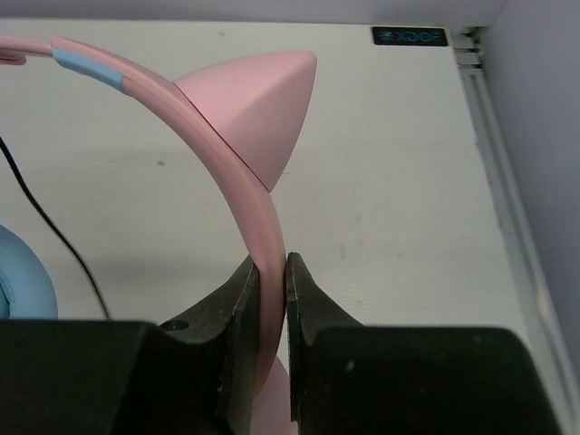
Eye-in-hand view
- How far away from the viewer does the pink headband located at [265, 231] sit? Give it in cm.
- 12.0 centimetres
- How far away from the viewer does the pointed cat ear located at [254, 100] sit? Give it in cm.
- 11.7 centimetres
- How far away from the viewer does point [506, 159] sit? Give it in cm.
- 45.0 centimetres
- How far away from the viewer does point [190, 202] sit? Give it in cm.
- 39.5 centimetres
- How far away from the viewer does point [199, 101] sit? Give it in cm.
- 11.3 centimetres
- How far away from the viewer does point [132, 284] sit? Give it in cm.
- 36.2 centimetres
